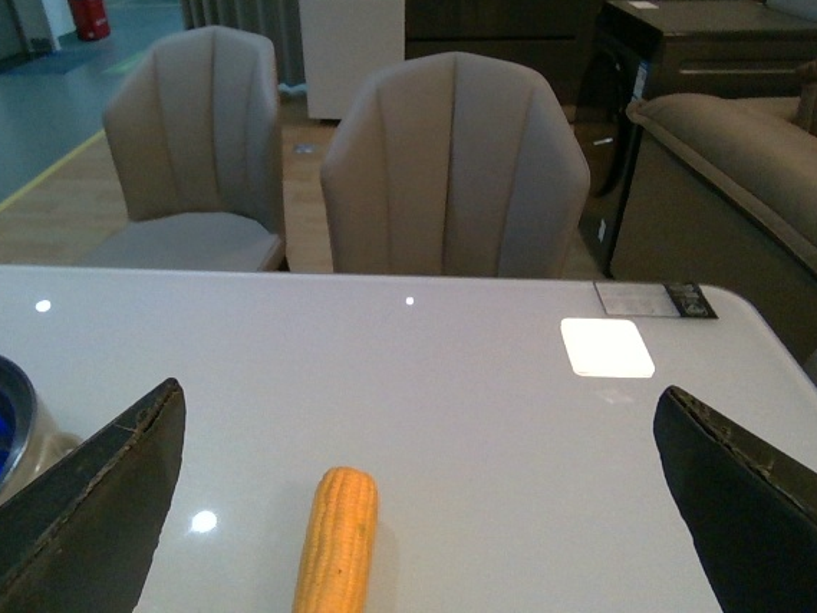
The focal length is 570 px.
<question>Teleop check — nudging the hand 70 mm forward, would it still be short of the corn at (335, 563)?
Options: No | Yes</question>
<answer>Yes</answer>
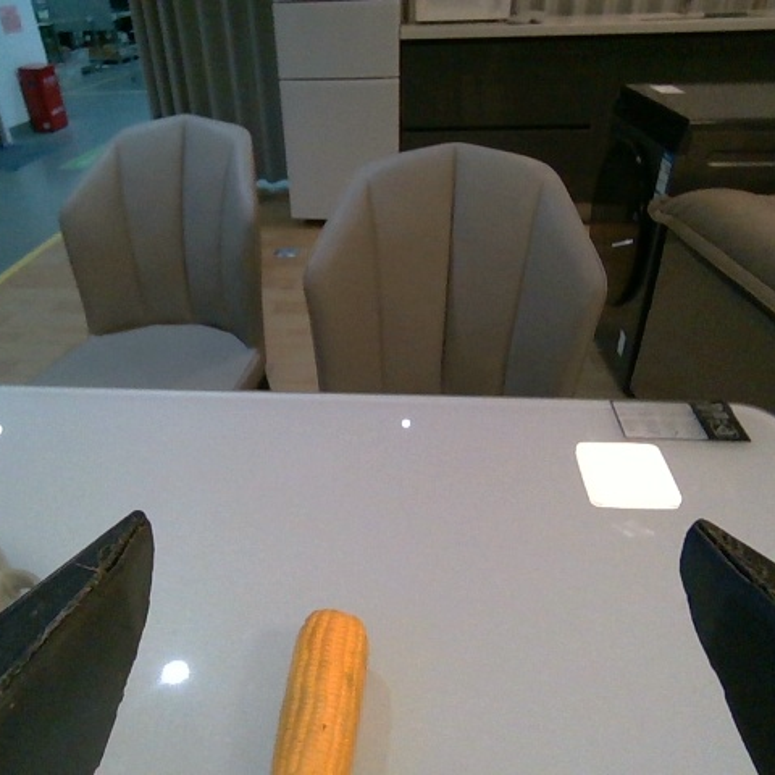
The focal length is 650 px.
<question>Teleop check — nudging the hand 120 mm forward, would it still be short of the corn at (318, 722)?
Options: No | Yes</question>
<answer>Yes</answer>
